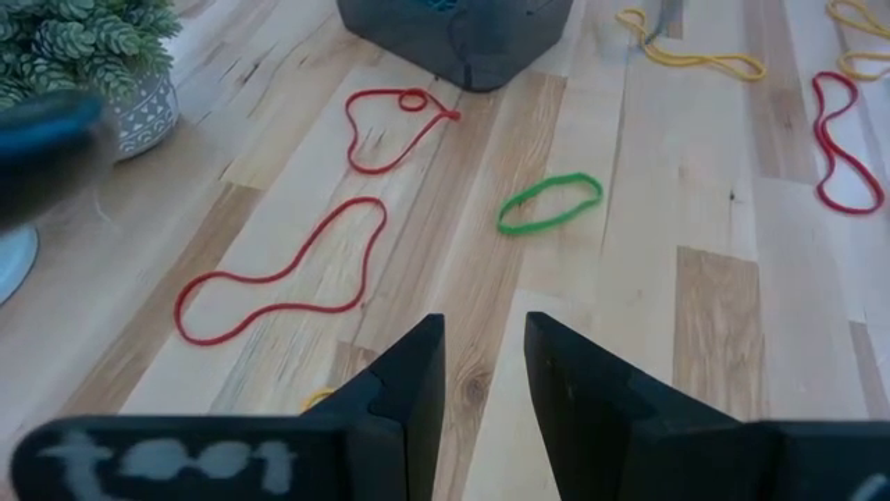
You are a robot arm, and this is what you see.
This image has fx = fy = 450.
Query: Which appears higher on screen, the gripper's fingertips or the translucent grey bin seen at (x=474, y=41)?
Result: the translucent grey bin seen at (x=474, y=41)
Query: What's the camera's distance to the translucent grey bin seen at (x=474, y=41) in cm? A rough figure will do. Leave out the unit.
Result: 32
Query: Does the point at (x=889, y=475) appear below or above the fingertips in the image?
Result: below
